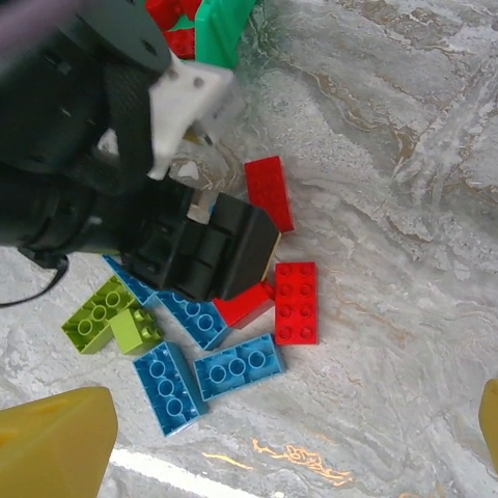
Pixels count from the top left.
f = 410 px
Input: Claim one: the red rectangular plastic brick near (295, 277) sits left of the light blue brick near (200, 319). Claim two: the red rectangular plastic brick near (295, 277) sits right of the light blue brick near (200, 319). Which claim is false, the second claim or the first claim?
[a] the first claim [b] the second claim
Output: a
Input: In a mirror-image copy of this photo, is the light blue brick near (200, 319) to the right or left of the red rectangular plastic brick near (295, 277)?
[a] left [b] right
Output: b
